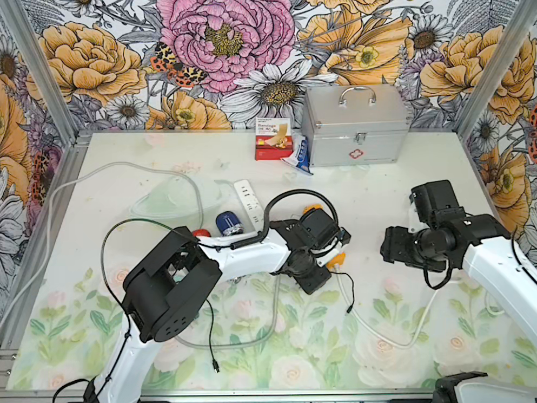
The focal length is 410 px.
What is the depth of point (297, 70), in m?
1.112
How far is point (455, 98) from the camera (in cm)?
119.0
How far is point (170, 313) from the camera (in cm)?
51.7
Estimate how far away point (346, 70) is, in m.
1.114
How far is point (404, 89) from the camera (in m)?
1.163
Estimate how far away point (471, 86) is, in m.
1.158
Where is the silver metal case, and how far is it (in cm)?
(363, 123), 104.9 cm
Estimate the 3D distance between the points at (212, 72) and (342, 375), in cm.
78.7
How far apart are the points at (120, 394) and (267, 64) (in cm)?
81.7
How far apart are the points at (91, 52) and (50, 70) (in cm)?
13.4
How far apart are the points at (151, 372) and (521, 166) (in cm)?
97.4
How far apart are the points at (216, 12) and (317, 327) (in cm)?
75.2
